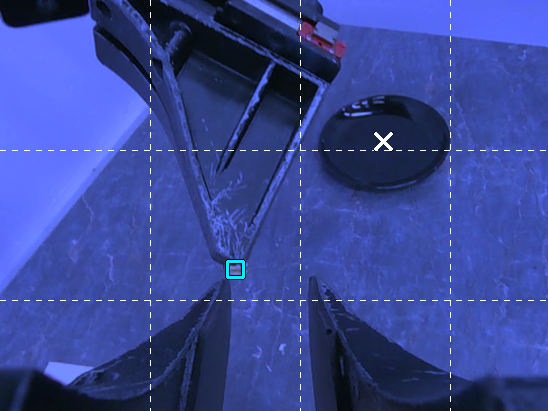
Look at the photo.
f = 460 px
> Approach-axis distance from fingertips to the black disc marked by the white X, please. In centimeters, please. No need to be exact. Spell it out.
thirty-five centimetres
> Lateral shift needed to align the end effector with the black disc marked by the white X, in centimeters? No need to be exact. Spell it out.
right thirteen centimetres
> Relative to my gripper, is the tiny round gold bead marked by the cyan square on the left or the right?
left
